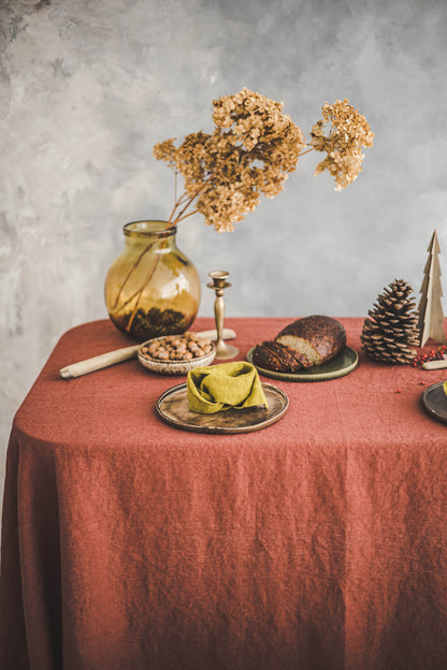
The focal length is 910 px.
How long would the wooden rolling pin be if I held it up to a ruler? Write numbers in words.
thirty-eight centimetres
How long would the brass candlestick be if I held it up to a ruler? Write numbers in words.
twenty centimetres
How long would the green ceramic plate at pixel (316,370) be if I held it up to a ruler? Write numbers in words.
twenty centimetres
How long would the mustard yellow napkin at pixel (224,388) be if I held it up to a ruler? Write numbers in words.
fourteen centimetres
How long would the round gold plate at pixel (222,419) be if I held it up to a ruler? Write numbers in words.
twenty-four centimetres
